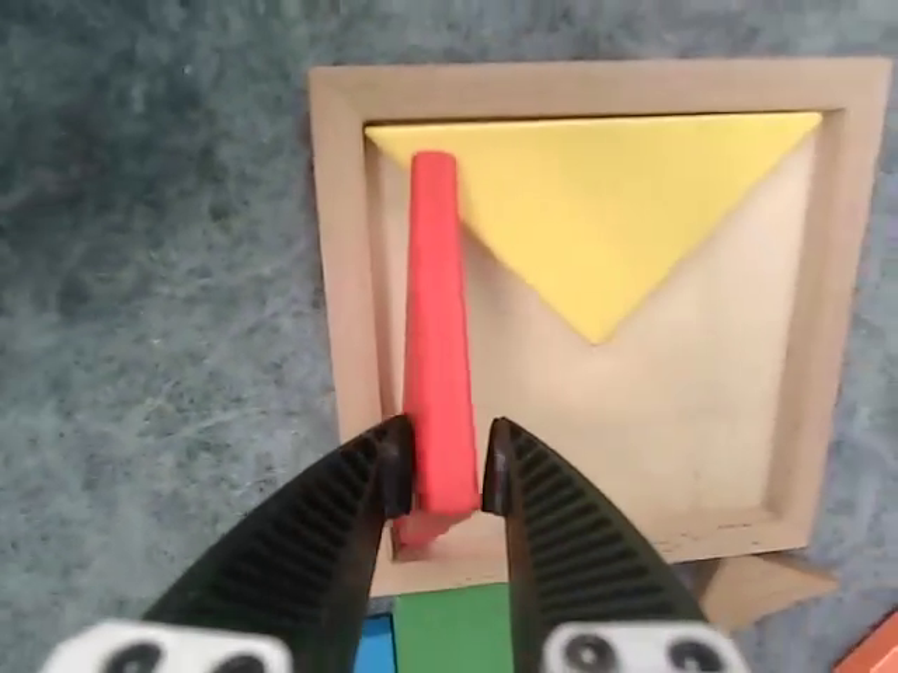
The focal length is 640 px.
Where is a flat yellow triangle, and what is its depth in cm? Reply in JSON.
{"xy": [604, 196], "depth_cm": 14.3}
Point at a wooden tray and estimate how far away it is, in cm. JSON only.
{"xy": [344, 281], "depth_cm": 13.8}
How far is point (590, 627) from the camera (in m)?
0.078
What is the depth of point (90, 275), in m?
0.137
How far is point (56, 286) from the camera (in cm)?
13.7
